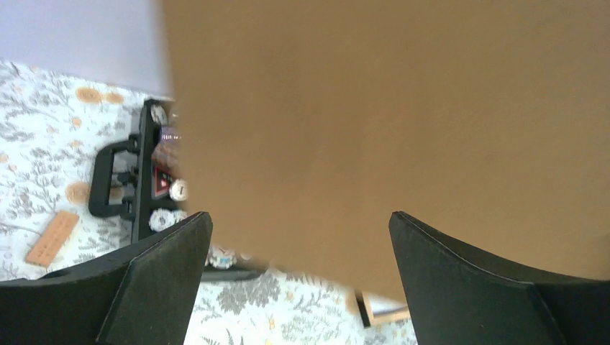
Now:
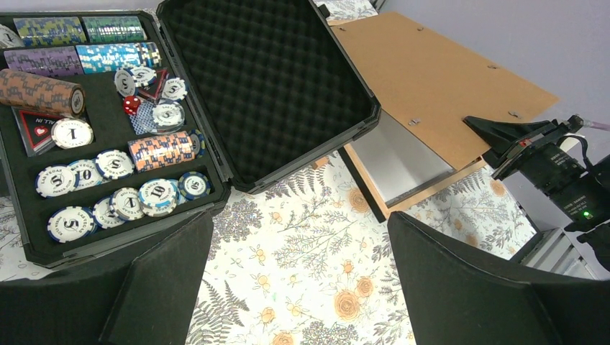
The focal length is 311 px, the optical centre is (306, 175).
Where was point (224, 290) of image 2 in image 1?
[239, 343]
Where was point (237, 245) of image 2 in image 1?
[257, 309]
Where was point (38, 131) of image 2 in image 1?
[162, 183]
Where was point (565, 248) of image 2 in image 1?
out of view
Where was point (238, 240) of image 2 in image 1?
[258, 306]
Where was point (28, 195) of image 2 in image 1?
[144, 226]
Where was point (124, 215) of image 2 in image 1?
hidden
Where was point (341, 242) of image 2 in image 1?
[332, 334]
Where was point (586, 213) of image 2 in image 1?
out of view
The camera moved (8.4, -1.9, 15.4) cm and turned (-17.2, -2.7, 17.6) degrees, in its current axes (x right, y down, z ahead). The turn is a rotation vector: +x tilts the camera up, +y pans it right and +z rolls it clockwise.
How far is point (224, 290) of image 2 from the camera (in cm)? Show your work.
In image 1: (239, 343)
Lens distortion: small
Corrected for the turn = (239, 343) rotated by (17.2, 2.7, -17.6) degrees = (295, 246)
Shift in x = 295 - 224 = 71 px
Pixels from centre = 295 - 306 = -11 px
Depth = (focal length * move right - pixels from centre * move ahead) / shift = (311 * 8.4 - (-11) * 15.4) / 71 = (2612.4 - (-169.4)) / 71 = 2781.8 / 71 = 39.2 cm
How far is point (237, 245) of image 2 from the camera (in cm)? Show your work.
In image 1: (257, 309)
Lens distortion: small
Corrected for the turn = (257, 309) rotated by (17.2, 2.7, -17.6) degrees = (301, 215)
Shift in x = 301 - 237 = 64 px
Pixels from centre = 301 - 306 = -5 px
Depth = (focal length * move right - pixels from centre * move ahead) / shift = (311 * 8.4 - (-5) * 15.4) / 64 = (2612.4 - (-77)) / 64 = 2689.4 / 64 = 42.0 cm
